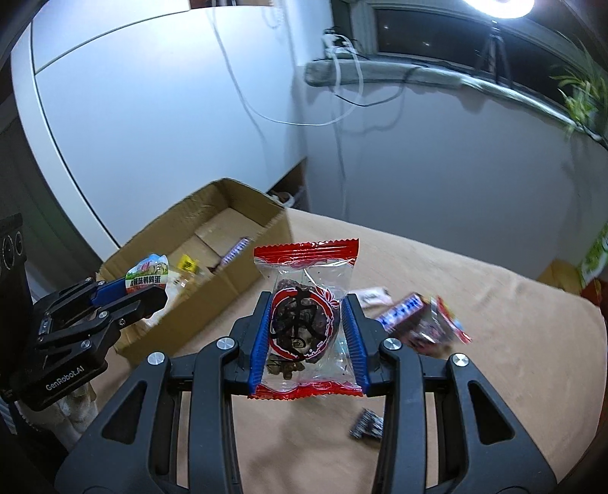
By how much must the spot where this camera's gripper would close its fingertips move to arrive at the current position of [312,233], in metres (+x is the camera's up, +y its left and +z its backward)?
(0.045, -0.008, -0.193)

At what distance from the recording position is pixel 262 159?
59.2 centimetres

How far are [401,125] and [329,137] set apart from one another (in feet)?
0.76

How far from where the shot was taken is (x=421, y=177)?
0.60m

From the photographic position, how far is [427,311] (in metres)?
0.19

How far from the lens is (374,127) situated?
58.0cm

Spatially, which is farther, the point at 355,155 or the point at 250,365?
the point at 355,155

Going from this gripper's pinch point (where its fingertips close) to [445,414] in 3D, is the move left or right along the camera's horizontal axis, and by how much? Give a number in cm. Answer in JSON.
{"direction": "right", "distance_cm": 4.5}

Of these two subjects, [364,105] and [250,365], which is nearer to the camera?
[250,365]

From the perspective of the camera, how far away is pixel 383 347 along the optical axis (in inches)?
2.95

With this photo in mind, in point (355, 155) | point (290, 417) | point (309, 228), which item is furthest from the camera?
point (355, 155)

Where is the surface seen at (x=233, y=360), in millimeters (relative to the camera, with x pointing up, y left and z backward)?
(-43, 25, -73)

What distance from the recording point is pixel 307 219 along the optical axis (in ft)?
1.12

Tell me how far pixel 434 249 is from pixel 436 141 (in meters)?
0.39

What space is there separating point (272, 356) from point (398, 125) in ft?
2.06

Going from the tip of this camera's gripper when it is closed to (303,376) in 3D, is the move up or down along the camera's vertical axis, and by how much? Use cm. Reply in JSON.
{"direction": "down", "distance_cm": 2.6}

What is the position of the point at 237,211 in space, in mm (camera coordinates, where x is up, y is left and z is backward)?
(48, 113, -376)

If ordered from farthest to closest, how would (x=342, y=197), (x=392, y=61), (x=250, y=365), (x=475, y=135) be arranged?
(x=342, y=197)
(x=392, y=61)
(x=475, y=135)
(x=250, y=365)

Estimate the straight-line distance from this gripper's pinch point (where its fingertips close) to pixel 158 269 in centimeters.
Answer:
10.6

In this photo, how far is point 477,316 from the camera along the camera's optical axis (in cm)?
20.1

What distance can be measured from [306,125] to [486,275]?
2.141 feet

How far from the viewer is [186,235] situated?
1.133ft

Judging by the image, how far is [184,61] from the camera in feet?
0.97

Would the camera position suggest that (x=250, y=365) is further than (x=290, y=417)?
No

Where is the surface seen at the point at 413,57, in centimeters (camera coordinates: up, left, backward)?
(97.6, -57.6, -86.1)

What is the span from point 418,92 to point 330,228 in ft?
1.46

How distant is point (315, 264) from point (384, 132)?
1.942 ft
